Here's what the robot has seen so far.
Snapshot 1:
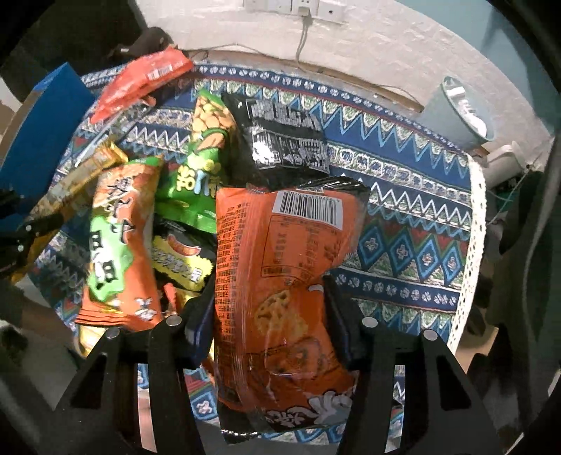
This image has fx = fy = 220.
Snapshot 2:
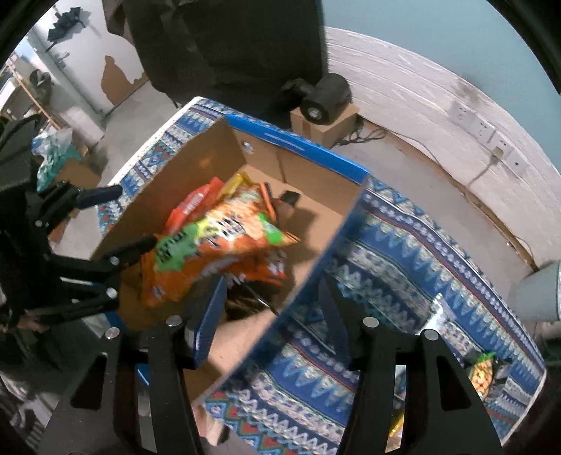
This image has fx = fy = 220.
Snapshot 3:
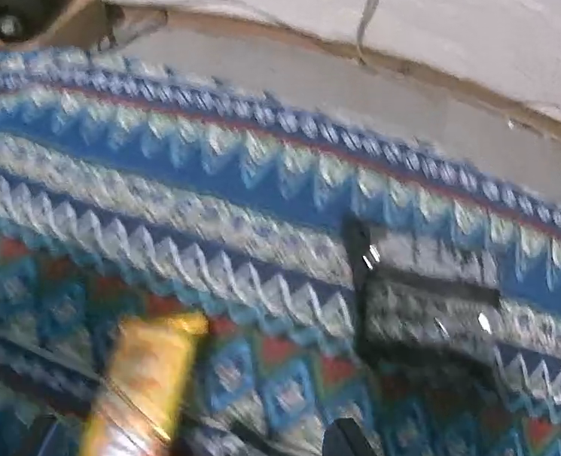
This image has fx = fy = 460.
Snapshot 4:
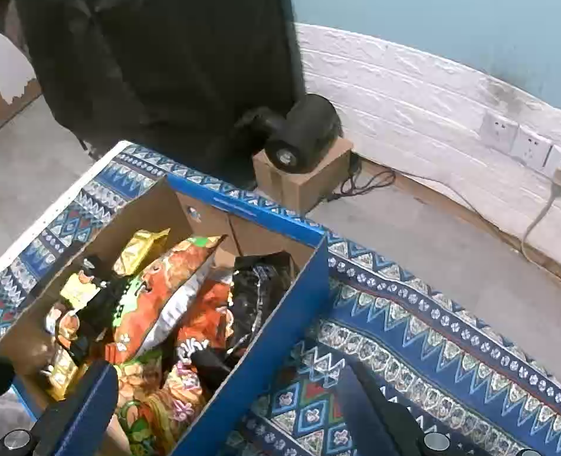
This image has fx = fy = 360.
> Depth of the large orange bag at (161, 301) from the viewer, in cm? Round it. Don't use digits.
thirty-two centimetres
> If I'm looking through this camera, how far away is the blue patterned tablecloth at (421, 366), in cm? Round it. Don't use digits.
thirty-four centimetres
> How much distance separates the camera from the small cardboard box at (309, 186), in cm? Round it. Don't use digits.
ninety-four centimetres
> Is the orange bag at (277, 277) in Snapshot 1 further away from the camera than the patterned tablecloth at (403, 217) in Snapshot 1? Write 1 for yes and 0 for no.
0
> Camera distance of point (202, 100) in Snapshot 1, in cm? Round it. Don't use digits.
seventeen centimetres
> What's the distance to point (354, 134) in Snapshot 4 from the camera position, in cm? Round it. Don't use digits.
one hundred one centimetres
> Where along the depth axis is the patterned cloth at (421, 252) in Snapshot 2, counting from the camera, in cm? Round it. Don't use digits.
twenty-four centimetres
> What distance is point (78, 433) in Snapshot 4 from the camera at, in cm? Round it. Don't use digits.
seven centimetres
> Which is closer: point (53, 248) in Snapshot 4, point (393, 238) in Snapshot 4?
point (53, 248) in Snapshot 4
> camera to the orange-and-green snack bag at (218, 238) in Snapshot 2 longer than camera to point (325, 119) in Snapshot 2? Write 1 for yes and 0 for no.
0
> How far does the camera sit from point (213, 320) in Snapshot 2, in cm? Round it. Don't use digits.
nine centimetres
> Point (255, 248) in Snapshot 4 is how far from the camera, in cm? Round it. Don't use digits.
forty-three centimetres
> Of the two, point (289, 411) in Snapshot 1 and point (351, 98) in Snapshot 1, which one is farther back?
point (351, 98) in Snapshot 1
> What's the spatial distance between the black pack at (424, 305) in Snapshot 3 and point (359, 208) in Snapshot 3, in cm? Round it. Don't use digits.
eight centimetres
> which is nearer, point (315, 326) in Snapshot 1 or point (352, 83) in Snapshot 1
point (315, 326) in Snapshot 1
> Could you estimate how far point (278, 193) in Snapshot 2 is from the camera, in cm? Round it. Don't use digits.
thirty-four centimetres
